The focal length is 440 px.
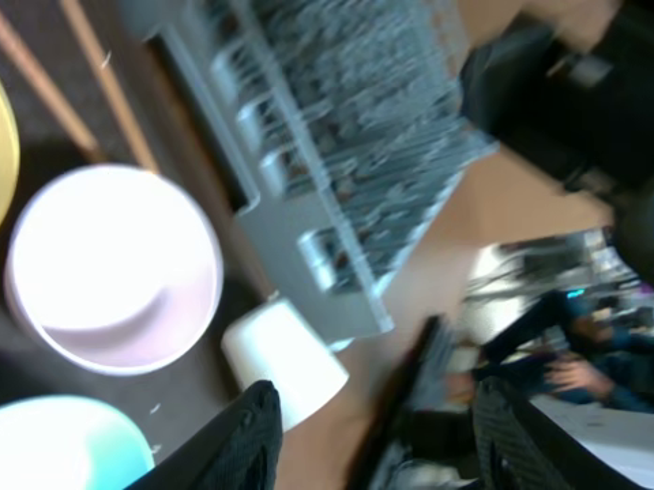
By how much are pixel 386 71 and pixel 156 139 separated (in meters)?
0.375

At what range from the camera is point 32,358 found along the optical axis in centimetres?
26.7

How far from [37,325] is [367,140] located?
1.360 ft

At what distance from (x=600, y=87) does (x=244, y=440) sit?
0.231 meters

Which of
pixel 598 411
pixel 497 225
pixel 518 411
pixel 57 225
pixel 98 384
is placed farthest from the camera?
pixel 497 225

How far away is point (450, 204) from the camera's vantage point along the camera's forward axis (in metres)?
0.807

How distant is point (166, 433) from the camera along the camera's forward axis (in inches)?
12.58

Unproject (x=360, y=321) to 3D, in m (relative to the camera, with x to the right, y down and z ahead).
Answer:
(0.031, 0.069, 0.396)

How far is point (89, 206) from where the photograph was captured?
0.909 feet

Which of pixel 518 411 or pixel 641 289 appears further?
pixel 641 289

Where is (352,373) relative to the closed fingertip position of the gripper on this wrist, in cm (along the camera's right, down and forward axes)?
(2.0, 11.0, 40.0)

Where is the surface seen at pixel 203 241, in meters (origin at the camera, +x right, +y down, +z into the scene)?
(-0.083, -0.002, 0.313)

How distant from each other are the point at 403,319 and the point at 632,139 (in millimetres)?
427

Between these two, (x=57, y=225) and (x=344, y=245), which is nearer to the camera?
(x=57, y=225)

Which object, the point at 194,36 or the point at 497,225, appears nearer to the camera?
the point at 194,36

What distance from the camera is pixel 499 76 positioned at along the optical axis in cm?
20.0

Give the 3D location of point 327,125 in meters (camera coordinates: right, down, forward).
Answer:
(0.002, -0.134, 0.500)

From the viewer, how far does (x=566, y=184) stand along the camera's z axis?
22.9 centimetres

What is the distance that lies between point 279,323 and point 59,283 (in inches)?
5.73

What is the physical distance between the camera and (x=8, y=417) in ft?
0.748

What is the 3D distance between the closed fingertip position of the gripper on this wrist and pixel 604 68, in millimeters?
209

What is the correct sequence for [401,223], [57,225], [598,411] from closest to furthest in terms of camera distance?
1. [57,225]
2. [598,411]
3. [401,223]

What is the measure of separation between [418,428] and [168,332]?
32.6 centimetres

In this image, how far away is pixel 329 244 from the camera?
380 millimetres

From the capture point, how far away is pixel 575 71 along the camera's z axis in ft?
0.698

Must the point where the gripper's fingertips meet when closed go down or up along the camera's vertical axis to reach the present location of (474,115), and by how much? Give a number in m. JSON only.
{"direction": "up", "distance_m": 0.097}

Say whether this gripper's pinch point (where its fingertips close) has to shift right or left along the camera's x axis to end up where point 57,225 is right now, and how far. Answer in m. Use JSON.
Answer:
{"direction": "left", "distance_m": 0.161}
